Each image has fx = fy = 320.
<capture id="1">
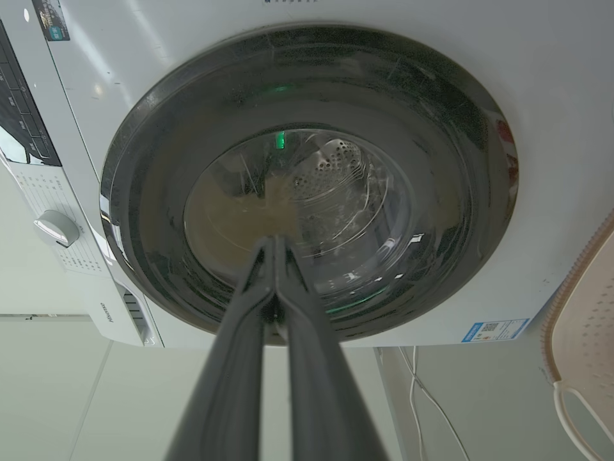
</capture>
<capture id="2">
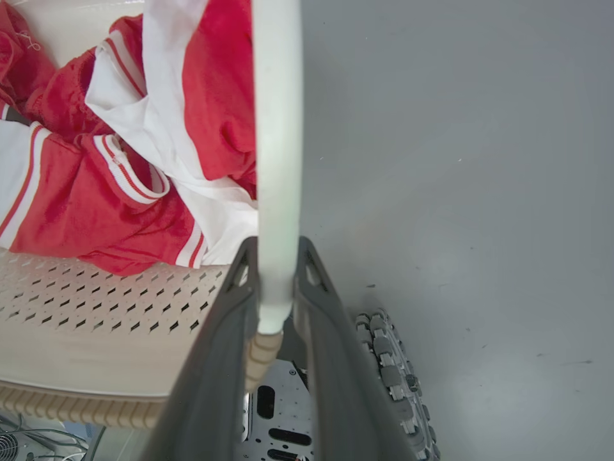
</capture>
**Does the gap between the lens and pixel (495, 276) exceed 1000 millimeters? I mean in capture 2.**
no

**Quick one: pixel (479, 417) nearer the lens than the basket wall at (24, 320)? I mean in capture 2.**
no

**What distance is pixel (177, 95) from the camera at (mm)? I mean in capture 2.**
about 159 millimeters

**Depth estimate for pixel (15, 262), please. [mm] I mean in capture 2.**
about 193 millimeters

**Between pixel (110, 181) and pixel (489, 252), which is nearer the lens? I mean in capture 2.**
pixel (110, 181)

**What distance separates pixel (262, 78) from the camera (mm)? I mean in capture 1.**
about 270 millimeters

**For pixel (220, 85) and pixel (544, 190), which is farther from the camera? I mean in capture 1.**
pixel (544, 190)

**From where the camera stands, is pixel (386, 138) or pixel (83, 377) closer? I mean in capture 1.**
pixel (386, 138)

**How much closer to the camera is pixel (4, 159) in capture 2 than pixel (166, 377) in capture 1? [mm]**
901 millimeters

